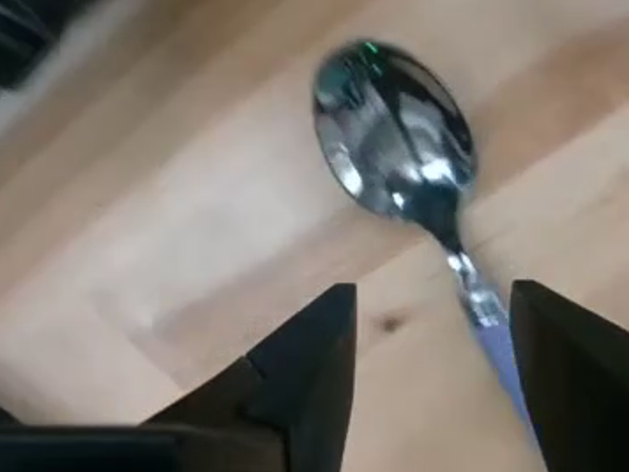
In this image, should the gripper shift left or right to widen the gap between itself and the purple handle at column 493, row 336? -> left
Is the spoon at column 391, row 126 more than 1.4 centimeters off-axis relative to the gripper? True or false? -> True.
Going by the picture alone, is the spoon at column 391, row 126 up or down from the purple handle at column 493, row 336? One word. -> up
